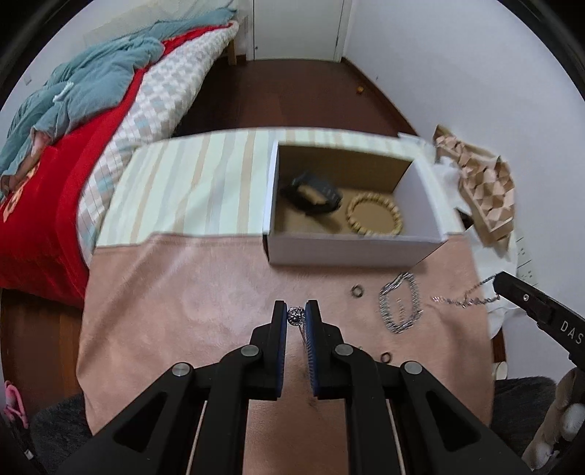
**Do you know how wide the black watch at (332,195) is?
Options: 3.9 cm | 5.5 cm**
5.5 cm

**Would you say the black watch at (332,195) or the striped cover at (197,185) is farther from the camera?
Options: the black watch | the striped cover**
the striped cover

**As seen in the photo, which lies farther from the camera: the pink cloth at (165,300) or the box at (295,238)?
Options: the box | the pink cloth**
the pink cloth

**What's the length of the vector from the pink cloth at (165,300) to the striped cover at (197,185)?
Options: 5.8 cm | 9.6 cm | 15.8 cm | 3.5 cm**
15.8 cm

